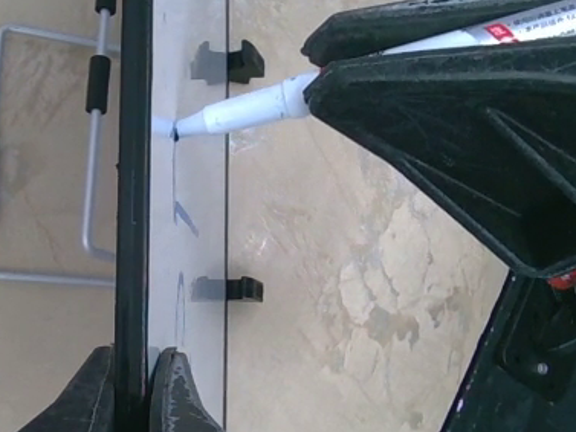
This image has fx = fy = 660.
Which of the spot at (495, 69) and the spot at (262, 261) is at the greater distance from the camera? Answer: the spot at (262, 261)
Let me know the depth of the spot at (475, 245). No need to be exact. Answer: 55 cm
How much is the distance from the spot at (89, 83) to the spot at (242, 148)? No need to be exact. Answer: 11 cm
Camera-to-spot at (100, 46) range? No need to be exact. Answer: 40 cm
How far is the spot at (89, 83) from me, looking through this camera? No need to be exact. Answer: 40 cm
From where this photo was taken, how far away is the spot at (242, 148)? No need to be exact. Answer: 45 cm
